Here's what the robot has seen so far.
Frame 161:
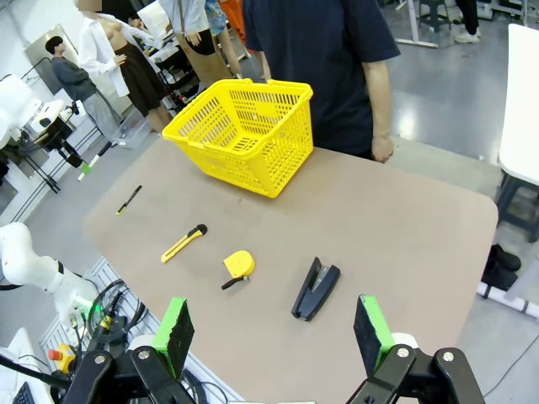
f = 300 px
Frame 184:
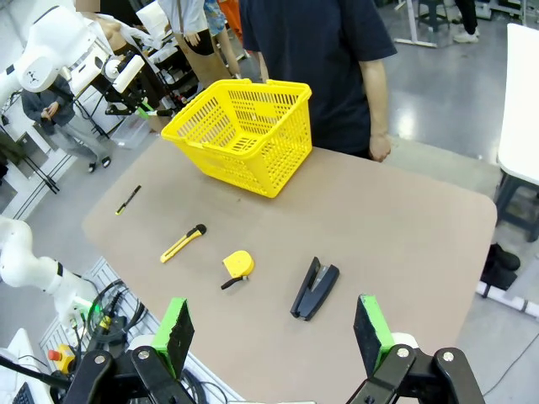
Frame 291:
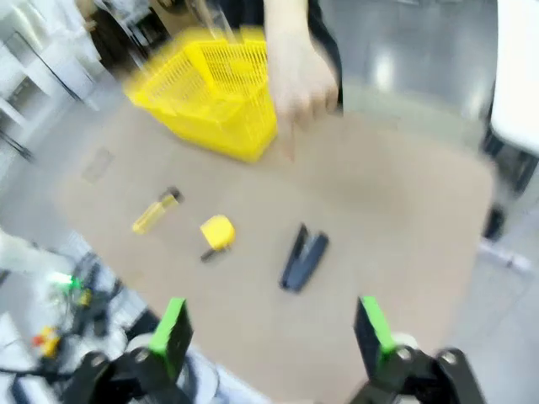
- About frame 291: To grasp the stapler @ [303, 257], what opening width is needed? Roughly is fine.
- Close to 49 millimetres.
